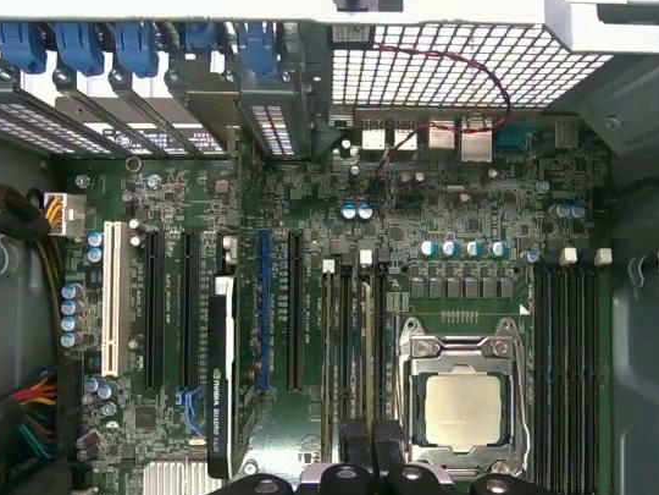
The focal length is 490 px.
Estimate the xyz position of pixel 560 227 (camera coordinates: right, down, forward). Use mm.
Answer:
(138, -12, 284)

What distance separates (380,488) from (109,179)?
9.42 inches

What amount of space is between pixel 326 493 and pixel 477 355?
190 mm

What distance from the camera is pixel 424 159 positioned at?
28.4 centimetres

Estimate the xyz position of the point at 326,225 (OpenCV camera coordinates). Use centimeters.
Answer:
(-0.2, -1.3, 28.4)

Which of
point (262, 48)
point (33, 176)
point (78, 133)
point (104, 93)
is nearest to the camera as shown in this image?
point (262, 48)

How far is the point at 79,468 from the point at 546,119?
0.325 metres

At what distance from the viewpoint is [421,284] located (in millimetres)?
277

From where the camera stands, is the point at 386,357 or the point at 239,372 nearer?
the point at 239,372

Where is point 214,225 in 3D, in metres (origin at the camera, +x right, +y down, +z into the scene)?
(-0.067, -0.013, 0.284)

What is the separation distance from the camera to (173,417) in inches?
10.96

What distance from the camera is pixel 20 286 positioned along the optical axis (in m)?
0.253

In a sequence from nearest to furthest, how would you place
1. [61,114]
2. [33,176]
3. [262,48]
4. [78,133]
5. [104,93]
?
[262,48] < [104,93] < [61,114] < [78,133] < [33,176]

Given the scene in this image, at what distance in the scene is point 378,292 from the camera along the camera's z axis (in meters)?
0.280

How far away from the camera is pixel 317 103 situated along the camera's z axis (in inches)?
9.66

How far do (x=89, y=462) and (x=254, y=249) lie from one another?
163mm

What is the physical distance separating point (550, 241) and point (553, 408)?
98 mm

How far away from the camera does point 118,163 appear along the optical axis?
28.5cm

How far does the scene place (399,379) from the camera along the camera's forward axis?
0.277 metres

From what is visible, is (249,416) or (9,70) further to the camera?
(249,416)

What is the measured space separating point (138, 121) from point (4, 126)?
0.062 metres

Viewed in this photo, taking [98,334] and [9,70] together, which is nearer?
[9,70]

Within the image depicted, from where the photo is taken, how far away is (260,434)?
0.278m
